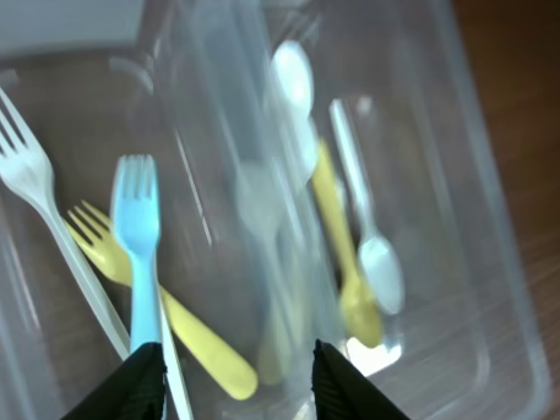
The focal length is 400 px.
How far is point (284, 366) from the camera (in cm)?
27.6
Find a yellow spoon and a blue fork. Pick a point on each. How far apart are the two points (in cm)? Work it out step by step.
Yellow spoon: pixel (358, 307), depth ≈ 28.2 cm
Blue fork: pixel (135, 190), depth ≈ 22.6 cm
Gap in the image plane ≈ 16.4 cm
Depth gap = 28.2 - 22.6 = 5.6 cm
Straight-line distance = sqrt(gap in the image plane^2 + depth gap^2) = sqrt(16.4^2 + 5.6^2) = 17.3 cm
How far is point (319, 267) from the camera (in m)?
0.290
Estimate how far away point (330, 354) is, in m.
0.085
